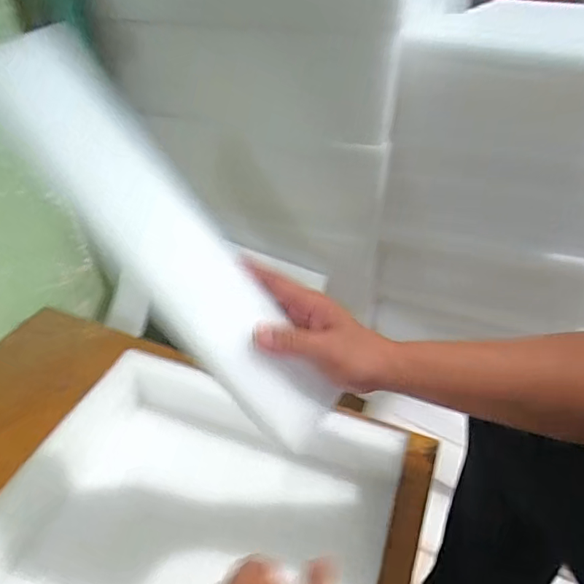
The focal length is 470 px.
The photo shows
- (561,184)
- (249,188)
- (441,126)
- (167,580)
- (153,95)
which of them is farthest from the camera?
(249,188)

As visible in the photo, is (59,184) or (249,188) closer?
(59,184)

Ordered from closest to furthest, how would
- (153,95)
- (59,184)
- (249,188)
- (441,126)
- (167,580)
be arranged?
(59,184) < (167,580) < (441,126) < (153,95) < (249,188)

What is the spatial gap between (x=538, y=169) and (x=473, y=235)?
0.481ft

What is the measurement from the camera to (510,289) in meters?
0.87

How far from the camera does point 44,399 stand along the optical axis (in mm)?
767

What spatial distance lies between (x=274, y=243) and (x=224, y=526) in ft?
1.63

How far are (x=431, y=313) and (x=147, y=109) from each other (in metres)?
0.71

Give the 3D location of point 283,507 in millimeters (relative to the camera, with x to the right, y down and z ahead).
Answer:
(-11, 278, 620)

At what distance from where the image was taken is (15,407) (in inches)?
29.67

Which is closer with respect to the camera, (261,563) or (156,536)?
(261,563)

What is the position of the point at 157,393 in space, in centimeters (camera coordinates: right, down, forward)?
(-19.3, 14.5, 67.3)

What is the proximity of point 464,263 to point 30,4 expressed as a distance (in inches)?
33.70

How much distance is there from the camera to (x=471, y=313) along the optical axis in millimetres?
948

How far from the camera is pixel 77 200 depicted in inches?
13.41

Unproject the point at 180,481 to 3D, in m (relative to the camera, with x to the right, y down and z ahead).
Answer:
(-0.147, 0.249, 0.625)

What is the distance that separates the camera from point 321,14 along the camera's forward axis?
0.61m

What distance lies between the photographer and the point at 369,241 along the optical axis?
879mm

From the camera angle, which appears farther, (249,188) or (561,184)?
(249,188)

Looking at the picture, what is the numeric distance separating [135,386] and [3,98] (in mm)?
444

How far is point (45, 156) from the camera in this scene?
0.32 meters

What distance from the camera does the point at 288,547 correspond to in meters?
0.60

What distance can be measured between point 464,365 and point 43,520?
51.5 cm
